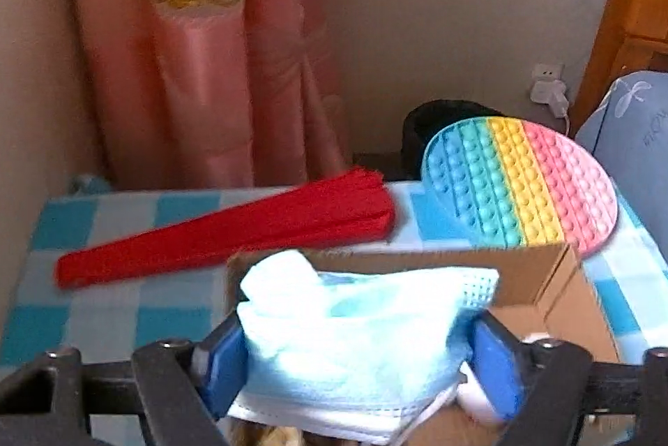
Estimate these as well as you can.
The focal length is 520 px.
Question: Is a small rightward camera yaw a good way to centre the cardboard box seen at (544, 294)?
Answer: yes

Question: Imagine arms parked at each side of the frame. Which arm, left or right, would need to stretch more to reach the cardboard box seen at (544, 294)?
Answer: left

